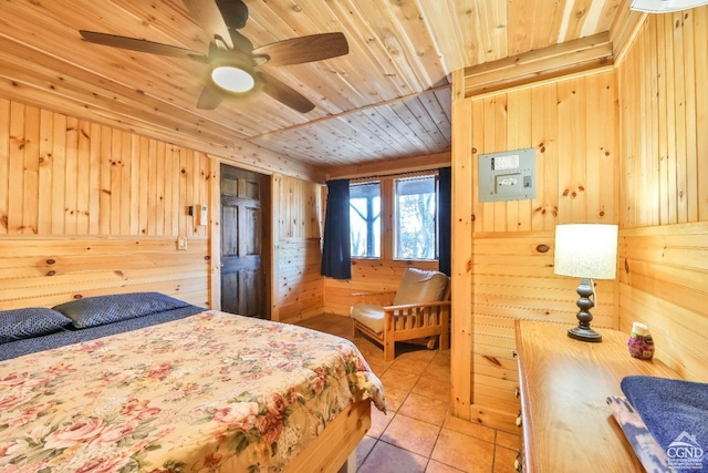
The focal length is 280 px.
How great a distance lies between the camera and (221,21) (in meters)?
1.15

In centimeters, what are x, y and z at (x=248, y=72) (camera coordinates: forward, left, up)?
(143, 54, 83)

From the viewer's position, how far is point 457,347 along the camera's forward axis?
195cm

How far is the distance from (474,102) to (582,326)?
1.47m

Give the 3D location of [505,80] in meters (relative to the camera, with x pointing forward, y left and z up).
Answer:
(1.82, -0.97, 1.01)

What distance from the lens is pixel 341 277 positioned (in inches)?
173

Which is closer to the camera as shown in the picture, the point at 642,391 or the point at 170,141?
the point at 642,391

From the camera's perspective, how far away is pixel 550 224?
1.71 metres

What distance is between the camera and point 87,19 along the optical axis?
144 cm

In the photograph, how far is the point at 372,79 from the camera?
2.03 metres

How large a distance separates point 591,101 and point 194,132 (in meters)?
3.24

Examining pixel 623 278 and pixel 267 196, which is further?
pixel 267 196

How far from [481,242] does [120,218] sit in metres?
2.87

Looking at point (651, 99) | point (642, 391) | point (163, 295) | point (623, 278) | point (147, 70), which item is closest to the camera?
point (642, 391)

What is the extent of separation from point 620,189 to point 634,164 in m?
0.19

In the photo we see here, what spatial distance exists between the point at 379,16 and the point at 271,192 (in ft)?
8.73

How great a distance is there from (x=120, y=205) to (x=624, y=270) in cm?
354

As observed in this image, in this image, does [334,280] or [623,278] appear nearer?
[623,278]

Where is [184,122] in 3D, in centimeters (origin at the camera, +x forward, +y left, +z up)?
(268, 162, 108)

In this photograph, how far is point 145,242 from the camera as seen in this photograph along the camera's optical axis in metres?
2.52

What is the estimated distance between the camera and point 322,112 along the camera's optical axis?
257 centimetres

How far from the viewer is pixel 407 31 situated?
157 centimetres

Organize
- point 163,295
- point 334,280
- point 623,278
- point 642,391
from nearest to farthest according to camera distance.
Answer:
point 642,391 → point 623,278 → point 163,295 → point 334,280
